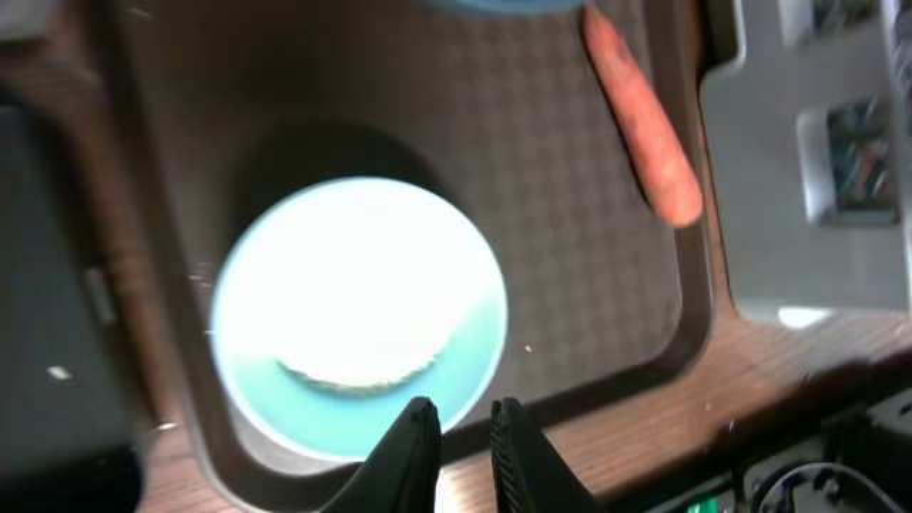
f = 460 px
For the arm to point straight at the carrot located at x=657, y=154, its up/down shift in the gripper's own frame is 10 millimetres up.
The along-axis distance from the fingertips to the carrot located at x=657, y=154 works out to 189 millimetres.
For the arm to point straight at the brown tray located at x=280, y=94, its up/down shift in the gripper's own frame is 45 millimetres up.
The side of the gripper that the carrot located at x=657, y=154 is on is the right.
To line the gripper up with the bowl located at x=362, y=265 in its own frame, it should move 47 millimetres to the left and 31 millimetres down.
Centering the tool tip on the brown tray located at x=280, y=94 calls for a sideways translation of 85 millimetres to the left.
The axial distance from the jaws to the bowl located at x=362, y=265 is 131 millimetres.
